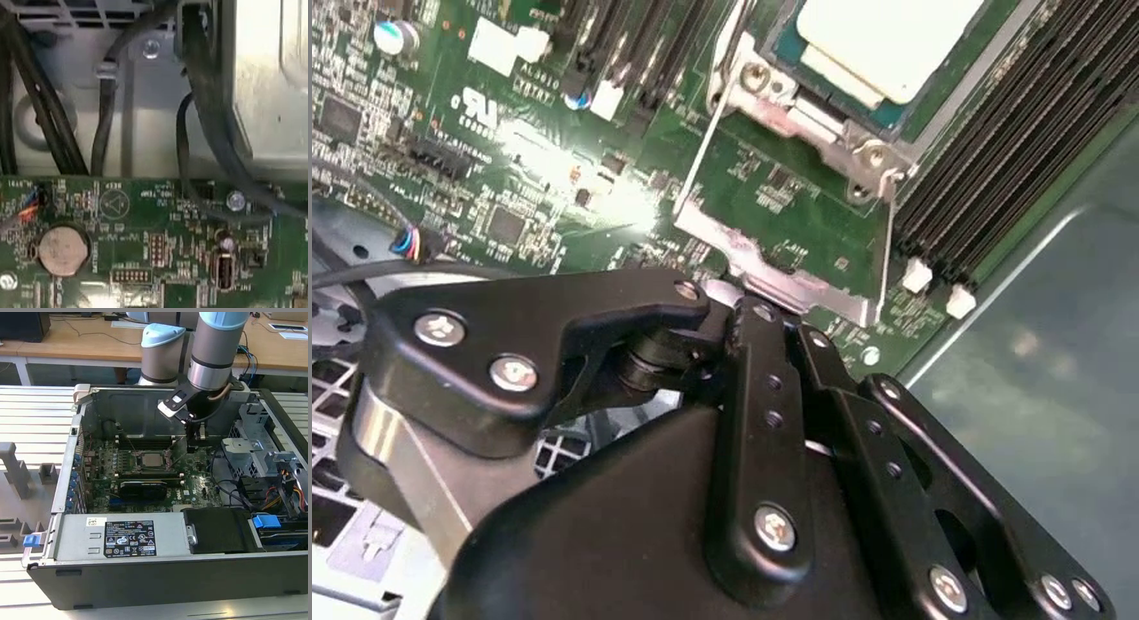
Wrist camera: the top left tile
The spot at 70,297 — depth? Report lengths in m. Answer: Around 0.189 metres.
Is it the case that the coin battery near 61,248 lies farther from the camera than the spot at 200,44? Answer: Yes.
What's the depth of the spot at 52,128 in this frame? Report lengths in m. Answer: Depth: 0.198 metres.
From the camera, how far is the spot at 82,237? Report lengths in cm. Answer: About 18.4 centimetres.
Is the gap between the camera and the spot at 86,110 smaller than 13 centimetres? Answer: No.
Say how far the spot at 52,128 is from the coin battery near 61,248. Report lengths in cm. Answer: About 5.2 centimetres.
